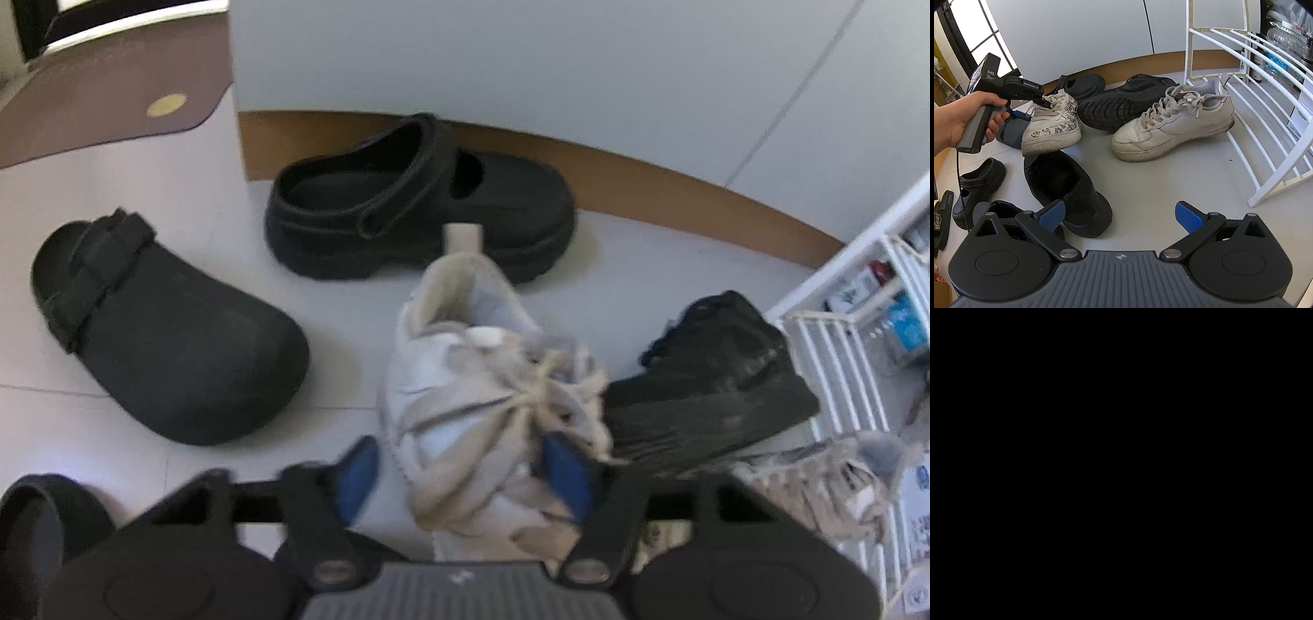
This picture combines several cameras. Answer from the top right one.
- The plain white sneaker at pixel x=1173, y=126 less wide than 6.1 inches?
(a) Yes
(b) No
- a
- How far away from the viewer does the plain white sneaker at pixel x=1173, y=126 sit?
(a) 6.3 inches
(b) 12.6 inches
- b
